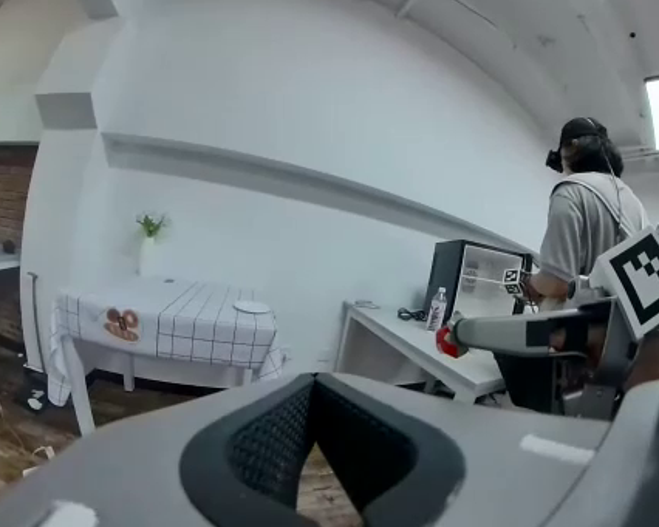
* **farther item, pixel (x=444, y=282) vs pixel (x=491, y=181):** pixel (x=491, y=181)
* **distant one of pixel (x=450, y=326), pixel (x=163, y=173):** pixel (x=163, y=173)
* **pixel (x=424, y=121) range from camera:** 1.47 m
